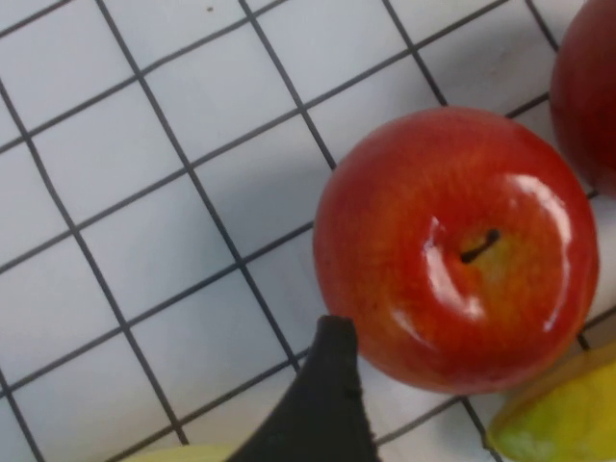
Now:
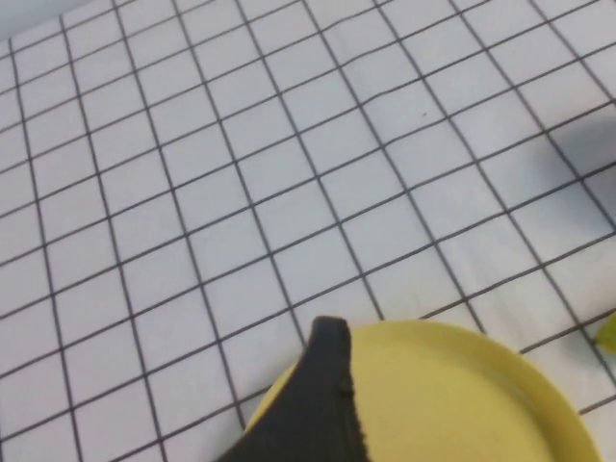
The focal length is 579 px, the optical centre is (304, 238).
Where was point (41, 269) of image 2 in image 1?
out of view
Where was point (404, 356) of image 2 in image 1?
out of view
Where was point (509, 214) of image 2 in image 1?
hidden
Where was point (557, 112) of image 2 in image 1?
[436, 16]
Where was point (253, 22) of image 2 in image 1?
out of view
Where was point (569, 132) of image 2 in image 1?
[452, 56]
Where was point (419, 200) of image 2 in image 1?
[213, 185]
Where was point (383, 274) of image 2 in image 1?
[160, 322]
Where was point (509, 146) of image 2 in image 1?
[358, 82]
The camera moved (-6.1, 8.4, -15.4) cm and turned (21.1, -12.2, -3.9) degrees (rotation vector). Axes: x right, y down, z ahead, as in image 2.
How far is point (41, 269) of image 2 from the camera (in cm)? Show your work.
Same point in image 1: out of view, so can't triangulate
Depth by eye ~ 40.4 cm
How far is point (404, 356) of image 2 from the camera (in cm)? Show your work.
Same point in image 1: out of view, so can't triangulate
Depth by eye ~ 32.3 cm
